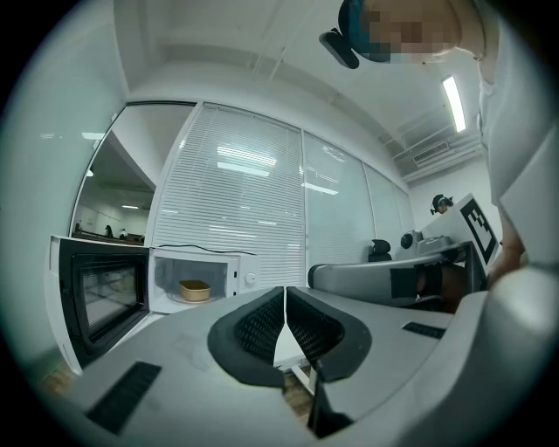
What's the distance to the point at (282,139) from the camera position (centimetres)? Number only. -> 118.9
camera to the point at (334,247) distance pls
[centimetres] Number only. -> 115.4
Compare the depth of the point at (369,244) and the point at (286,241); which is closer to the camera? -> point at (286,241)
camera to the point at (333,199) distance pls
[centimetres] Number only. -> 127.2
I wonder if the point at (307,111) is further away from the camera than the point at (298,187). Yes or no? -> Yes
